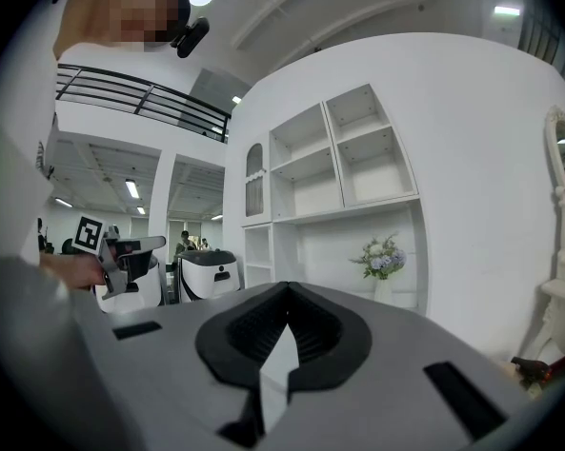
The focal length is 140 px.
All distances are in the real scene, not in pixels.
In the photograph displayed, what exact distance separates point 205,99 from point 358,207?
573.9 cm

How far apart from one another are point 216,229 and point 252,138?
223.54 inches

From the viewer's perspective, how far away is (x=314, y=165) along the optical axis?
2.576 ft

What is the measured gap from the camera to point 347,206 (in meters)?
0.55

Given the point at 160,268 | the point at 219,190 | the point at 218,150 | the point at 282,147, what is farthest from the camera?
the point at 219,190

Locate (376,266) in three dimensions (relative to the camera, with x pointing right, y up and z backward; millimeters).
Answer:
(343, -158, -461)

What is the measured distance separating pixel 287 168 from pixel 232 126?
2.11 meters

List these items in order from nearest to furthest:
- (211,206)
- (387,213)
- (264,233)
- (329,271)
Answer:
1. (387,213)
2. (329,271)
3. (264,233)
4. (211,206)

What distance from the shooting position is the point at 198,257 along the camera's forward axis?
1.21 metres

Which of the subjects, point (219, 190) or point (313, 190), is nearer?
point (313, 190)

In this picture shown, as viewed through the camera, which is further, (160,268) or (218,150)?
(218,150)

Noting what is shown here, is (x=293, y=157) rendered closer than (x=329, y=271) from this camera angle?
No

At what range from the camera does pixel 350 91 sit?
52.4 centimetres

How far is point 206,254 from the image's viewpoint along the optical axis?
4.131ft

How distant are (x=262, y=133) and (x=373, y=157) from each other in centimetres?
75.9

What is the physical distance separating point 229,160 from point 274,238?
1.80 meters

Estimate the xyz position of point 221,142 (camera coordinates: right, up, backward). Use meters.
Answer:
(-1.113, 1.476, -2.241)

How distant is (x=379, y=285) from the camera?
0.49m

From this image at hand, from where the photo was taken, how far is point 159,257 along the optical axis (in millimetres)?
1399

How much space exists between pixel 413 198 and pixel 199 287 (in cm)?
152.8

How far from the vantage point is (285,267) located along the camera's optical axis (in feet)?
2.78

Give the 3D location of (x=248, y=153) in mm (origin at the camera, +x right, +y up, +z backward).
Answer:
(-266, 543, -1004)

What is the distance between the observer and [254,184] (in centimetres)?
92.2
